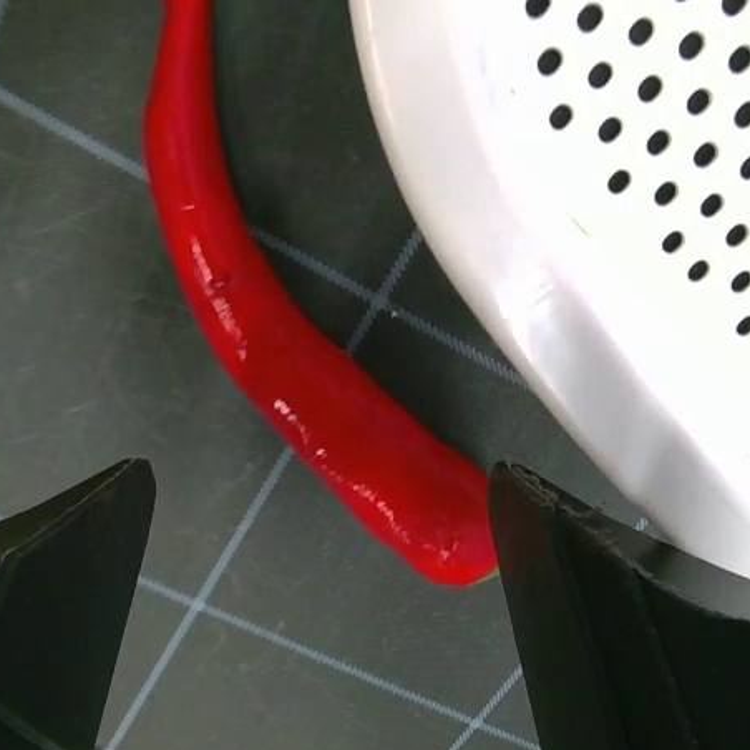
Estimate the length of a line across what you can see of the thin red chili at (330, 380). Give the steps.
Actual size ≈ 13.9 cm
Endpoints: (155, 77), (449, 585)
Apparent size = √((449 − 155)² + (585 − 77)²) = 587 px
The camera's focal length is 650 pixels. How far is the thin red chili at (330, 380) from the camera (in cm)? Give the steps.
Distance from the camera = focal length × actual size ÷ apparent size = 650 × 13.9 ÷ 587 = 15.4 cm
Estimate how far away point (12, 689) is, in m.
0.085
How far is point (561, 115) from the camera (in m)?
0.151
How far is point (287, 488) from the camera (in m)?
0.186
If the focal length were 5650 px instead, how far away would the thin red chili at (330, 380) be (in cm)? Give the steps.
Distance from the camera = focal length × actual size ÷ apparent size = 5650 × 13.9 ÷ 587 = 133.8 cm
